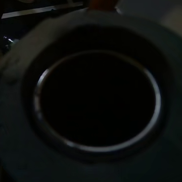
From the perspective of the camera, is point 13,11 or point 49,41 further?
point 13,11

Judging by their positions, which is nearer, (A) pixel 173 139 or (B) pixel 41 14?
(A) pixel 173 139

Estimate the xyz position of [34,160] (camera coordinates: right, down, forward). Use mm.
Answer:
(-22, 27, 77)

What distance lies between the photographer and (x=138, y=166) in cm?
7.5

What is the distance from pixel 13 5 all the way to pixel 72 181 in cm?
110.9

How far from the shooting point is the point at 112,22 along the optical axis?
0.06 meters

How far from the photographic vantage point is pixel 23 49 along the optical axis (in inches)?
2.52

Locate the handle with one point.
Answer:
[98,103]

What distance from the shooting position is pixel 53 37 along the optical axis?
62mm

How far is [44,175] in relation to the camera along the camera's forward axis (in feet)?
0.24

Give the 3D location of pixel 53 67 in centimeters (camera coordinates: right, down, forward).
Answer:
(-1.3, -0.8, 6.8)

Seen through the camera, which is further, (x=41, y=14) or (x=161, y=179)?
(x=41, y=14)

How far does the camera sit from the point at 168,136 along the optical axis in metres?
0.06

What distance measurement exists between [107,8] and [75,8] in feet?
2.01

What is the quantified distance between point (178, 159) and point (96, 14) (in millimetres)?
59

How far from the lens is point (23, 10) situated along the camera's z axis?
987 mm

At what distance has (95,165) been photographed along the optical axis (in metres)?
0.07

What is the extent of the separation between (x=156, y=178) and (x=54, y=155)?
38 mm
